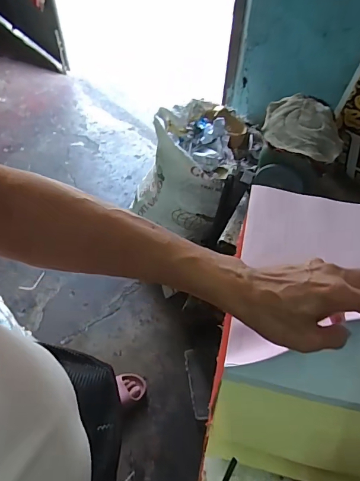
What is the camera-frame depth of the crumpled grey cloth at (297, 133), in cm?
87.1
